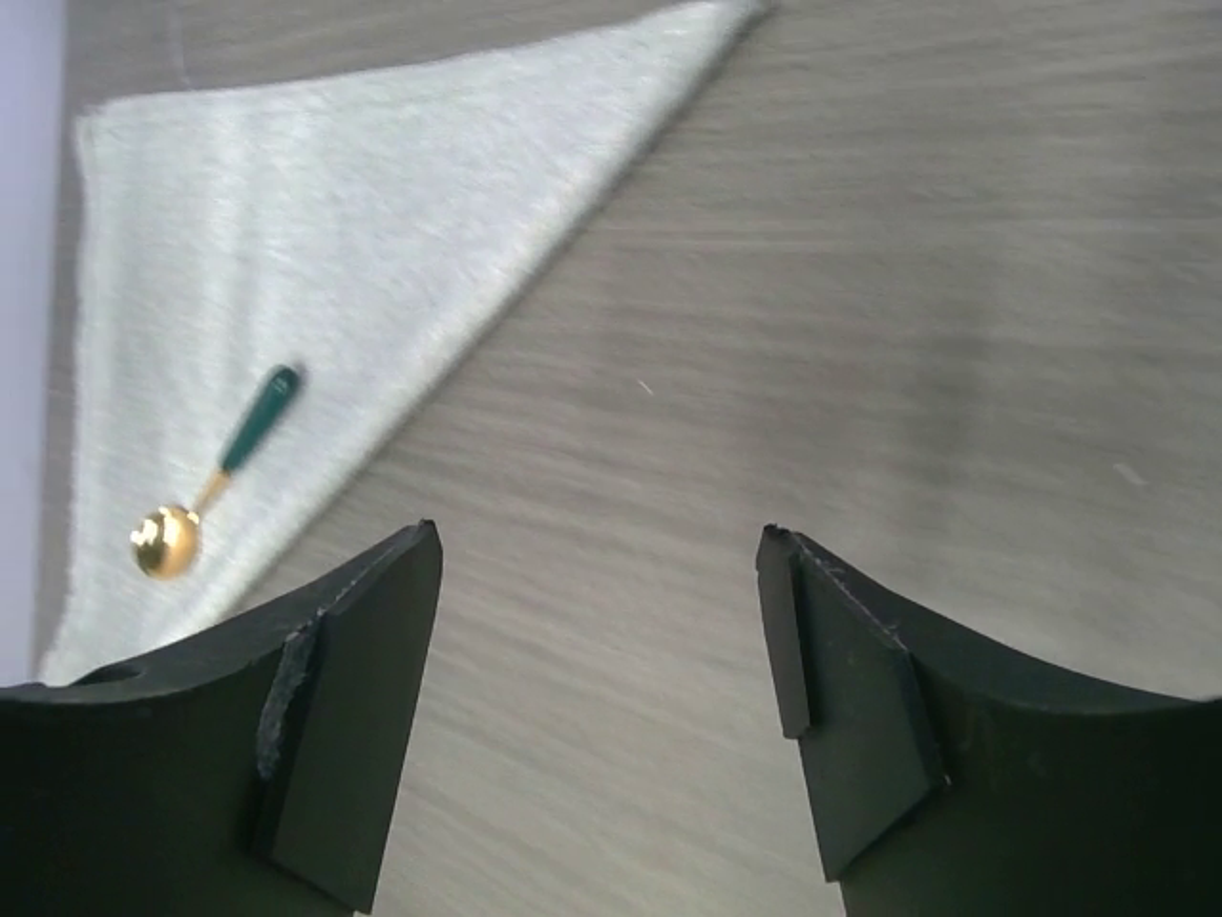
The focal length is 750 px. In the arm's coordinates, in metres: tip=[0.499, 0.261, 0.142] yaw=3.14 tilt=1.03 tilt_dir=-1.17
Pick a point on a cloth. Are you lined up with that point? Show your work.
Cloth: pixel (340, 228)
Going straight down, the gripper lands at: (802, 521)
Offset right in the picture ~ -0.231 m
Offset up in the picture ~ 0.138 m
Picture right, in the arm's axes = (cos(yaw), sin(yaw)) = (cos(3.14), sin(3.14)) = (-1.000, 0.002)
Picture up, in the arm's axes = (-sin(yaw), cos(yaw)) = (-0.002, -1.000)
Move = offset right * picture right + offset up * picture up = -0.231 * (-1.000, 0.002) + 0.138 * (-0.002, -1.000) = (0.231, -0.138) m
Goal = tip + move = (0.499, 0.261) + (0.231, -0.138) = (0.730, 0.123) m
Length of the move = sqrt(0.231**2 + (-0.138)**2) = 0.269 m
Lined up (within 0.02 m)? 0.269 >= 0.02, so no
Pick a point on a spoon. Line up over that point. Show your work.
Spoon: pixel (167, 533)
Going straight down, the gripper lands at: (802, 521)
Offset right in the picture ~ -0.377 m
Offset up in the picture ~ -0.021 m
Picture right, in the arm's axes = (cos(yaw), sin(yaw)) = (cos(3.14), sin(3.14)) = (-1.000, 0.002)
Picture up, in the arm's axes = (-sin(yaw), cos(yaw)) = (-0.002, -1.000)
Move = offset right * picture right + offset up * picture up = -0.377 * (-1.000, 0.002) + (-0.021) * (-0.002, -1.000) = (0.377, 0.020) m
Goal = tip + move = (0.499, 0.261) + (0.377, 0.020) = (0.876, 0.281) m
Length of the move = sqrt(0.377**2 + 0.020**2) = 0.378 m
Already lined up (within 0.02 m)? 0.378 >= 0.02, so no
